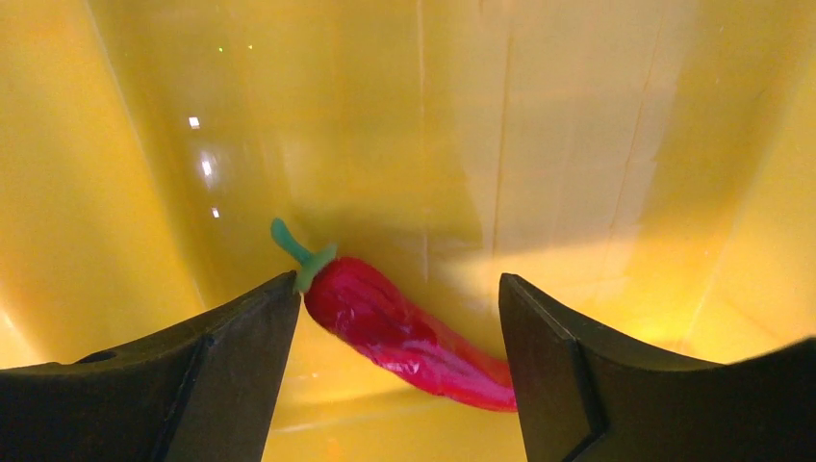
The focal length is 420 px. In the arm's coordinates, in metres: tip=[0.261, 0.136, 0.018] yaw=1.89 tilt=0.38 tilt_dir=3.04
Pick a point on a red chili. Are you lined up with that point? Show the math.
Red chili: at (358, 305)
Going straight down, the gripper lands at: (396, 265)
Error right in the image ≈ -0.015 m
Error up in the image ≈ -0.003 m
Image right, in the arm's axes = (cos(yaw), sin(yaw)) = (cos(1.89), sin(1.89)) = (-0.314, 0.949)
Image up, in the arm's axes = (-sin(yaw), cos(yaw)) = (-0.949, -0.314)
Move = error right × image right + error up × image up = -0.015 × (-0.314, 0.949) + (-0.003) × (-0.949, -0.314) = (0.008, -0.013) m
Goal = tip + move = (0.261, 0.136) + (0.008, -0.013) = (0.269, 0.123) m
Length of the move = √(0.008² + (-0.013)²) = 0.015 m
Lined up (within 0.02 m)? 0.015 < 0.02, so yes
